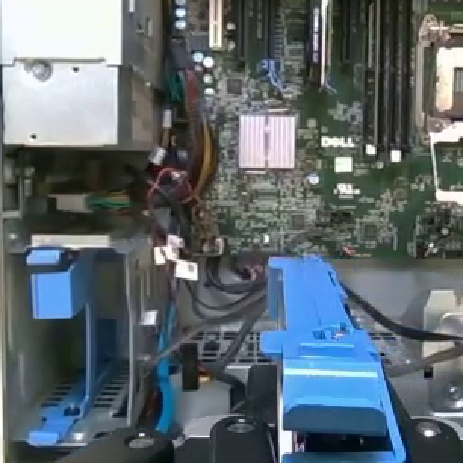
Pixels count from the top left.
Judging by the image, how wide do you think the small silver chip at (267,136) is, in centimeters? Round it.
4 cm
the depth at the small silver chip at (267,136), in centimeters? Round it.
48 cm
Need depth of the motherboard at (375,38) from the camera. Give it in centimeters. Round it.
48 cm
